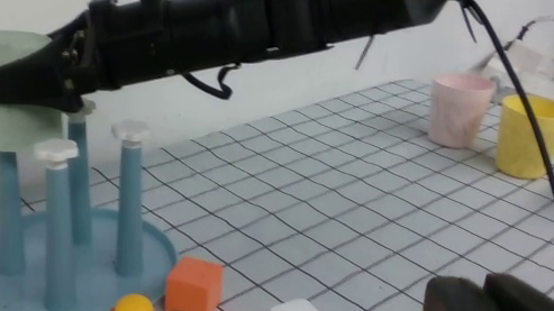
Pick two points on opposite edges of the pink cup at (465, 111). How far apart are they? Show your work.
Actual span ≈ 7.4 cm
Edges: (432, 100), (484, 117)
Span in pixels = √((484 − 432)² + (117 − 100)²) = 55 px
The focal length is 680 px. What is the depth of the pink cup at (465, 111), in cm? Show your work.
Depth = focal length × actual span / span in pixels = 680 × 7.4 / 55 = 91.5 cm
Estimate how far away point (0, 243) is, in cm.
60.2
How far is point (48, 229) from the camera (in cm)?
54.4
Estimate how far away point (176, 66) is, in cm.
49.3
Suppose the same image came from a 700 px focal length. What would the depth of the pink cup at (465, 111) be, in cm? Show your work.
Depth = focal length × actual span / span in pixels = 700 × 7.4 / 55 = 94.2 cm
